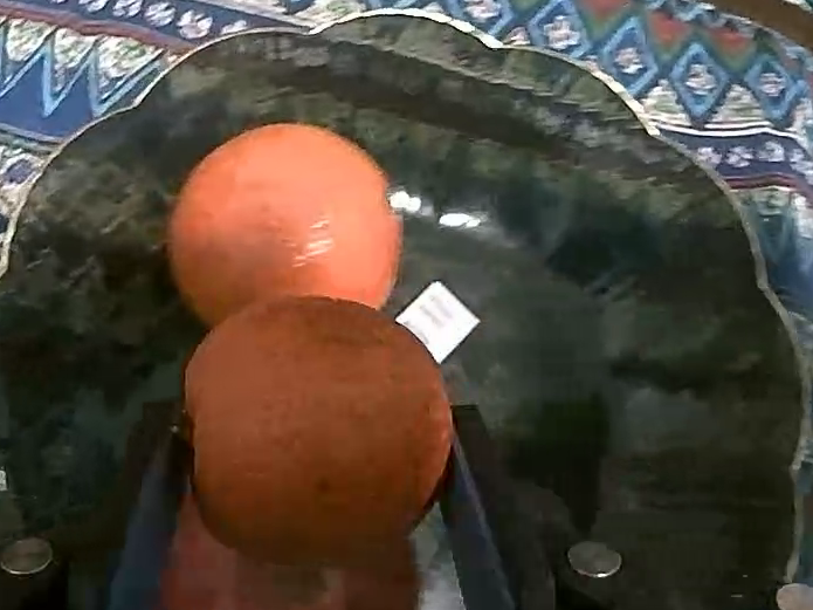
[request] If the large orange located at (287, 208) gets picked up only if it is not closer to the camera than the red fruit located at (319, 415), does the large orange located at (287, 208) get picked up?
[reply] yes
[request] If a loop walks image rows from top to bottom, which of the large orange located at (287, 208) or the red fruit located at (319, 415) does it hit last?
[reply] the red fruit
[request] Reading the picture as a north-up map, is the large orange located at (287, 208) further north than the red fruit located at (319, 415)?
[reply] yes
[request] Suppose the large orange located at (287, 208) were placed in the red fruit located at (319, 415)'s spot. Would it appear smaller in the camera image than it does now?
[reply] no
